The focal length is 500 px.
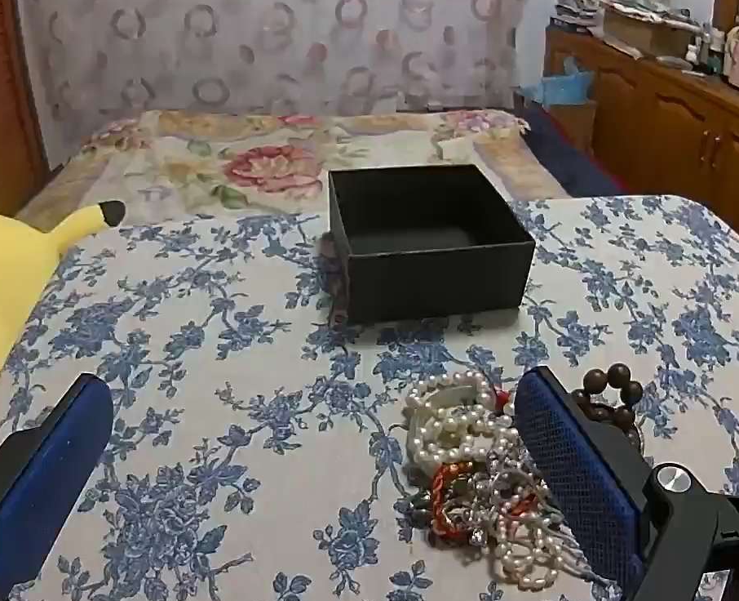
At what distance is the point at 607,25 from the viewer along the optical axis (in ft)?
5.457

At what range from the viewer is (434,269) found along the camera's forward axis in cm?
32.3

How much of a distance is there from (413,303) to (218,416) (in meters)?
0.147

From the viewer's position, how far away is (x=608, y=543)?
71 millimetres

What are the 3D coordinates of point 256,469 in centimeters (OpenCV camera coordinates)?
(-5.8, 9.1, 25.3)

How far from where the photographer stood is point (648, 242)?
17.11 inches

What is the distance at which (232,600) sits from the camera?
194mm

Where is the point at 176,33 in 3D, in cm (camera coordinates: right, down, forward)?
(-80.6, -111.8, 179.6)

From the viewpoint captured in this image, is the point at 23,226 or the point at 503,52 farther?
the point at 503,52

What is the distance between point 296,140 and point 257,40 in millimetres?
892

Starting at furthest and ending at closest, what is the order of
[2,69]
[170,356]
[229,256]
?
[2,69] > [229,256] > [170,356]

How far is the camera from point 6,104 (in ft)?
3.037

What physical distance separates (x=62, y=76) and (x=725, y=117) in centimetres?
260.8

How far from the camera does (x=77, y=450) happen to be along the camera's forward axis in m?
0.087

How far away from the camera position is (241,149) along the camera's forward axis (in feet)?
4.276

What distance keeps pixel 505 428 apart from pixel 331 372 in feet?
0.364

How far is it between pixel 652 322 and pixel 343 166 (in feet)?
3.214

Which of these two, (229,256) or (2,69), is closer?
(229,256)

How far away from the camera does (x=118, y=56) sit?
5.878 feet

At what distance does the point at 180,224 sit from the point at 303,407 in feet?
0.798

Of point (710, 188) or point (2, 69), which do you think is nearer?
point (2, 69)

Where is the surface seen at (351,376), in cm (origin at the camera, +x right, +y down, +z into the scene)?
(-1.0, 4.7, 30.8)

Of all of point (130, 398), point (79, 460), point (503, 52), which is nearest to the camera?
point (79, 460)
